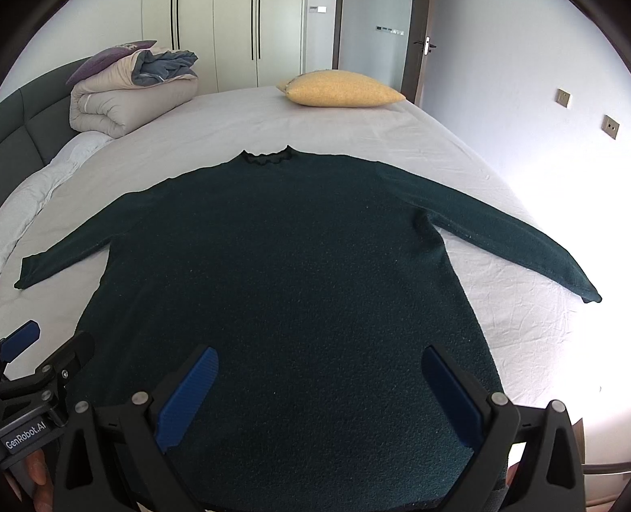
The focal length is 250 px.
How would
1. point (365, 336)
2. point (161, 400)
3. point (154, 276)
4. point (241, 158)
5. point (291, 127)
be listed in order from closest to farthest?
point (161, 400) → point (365, 336) → point (154, 276) → point (241, 158) → point (291, 127)

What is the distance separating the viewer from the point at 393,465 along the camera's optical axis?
11.9 centimetres

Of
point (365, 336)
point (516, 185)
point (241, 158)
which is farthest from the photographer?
point (516, 185)

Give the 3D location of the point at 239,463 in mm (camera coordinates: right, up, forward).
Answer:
(-54, -142, 119)

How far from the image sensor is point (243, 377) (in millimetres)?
167

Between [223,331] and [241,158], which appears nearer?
[223,331]

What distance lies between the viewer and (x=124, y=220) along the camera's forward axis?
0.31 meters

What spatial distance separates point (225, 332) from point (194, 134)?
650 millimetres

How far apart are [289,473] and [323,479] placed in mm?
24

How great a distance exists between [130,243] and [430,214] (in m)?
0.41

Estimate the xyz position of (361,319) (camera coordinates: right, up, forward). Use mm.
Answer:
(39, -54, 205)

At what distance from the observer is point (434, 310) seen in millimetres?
209

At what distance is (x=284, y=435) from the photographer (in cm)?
13.8

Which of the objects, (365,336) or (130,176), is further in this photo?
(130,176)

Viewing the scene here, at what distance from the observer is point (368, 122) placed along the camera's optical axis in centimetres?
63.2

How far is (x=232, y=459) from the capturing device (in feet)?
0.40

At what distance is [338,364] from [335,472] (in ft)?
0.28

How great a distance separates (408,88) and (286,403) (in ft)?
9.20

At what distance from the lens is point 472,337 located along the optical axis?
18.6cm

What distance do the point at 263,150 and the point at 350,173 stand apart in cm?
20.9

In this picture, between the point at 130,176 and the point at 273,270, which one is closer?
the point at 273,270

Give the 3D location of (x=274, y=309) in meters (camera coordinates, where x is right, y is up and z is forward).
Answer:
(-0.035, -0.047, 0.210)

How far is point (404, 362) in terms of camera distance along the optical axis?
176 mm
